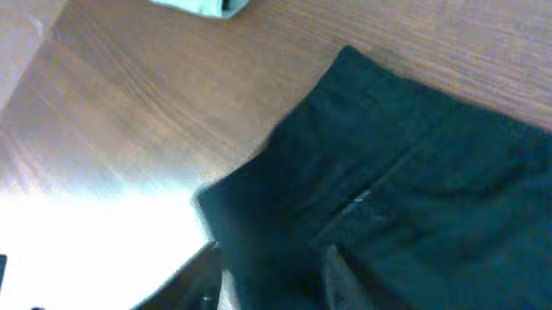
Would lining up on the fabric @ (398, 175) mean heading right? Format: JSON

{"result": true}

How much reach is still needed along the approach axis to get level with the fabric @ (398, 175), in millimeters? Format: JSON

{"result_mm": 149}

